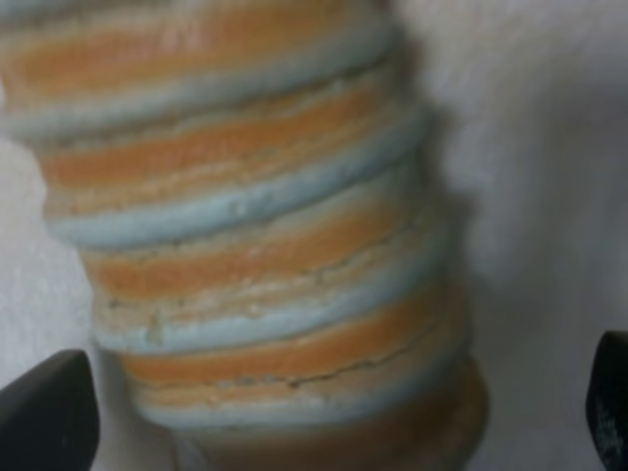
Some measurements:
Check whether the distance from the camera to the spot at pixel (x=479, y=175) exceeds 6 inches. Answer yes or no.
no
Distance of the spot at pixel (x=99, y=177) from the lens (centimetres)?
8.8 centimetres
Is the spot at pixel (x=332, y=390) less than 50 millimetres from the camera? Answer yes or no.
no
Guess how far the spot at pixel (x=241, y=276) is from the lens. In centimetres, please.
8.9 centimetres
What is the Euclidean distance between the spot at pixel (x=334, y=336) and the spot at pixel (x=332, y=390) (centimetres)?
0.9 centimetres
